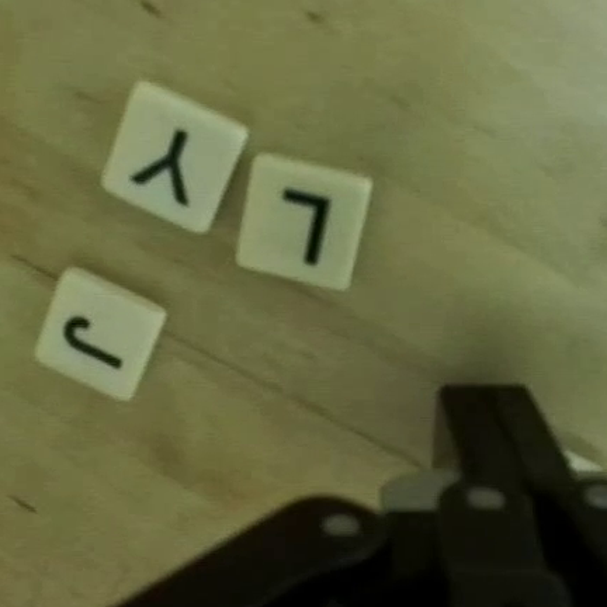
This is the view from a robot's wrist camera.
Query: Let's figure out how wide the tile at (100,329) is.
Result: around 1.9 cm
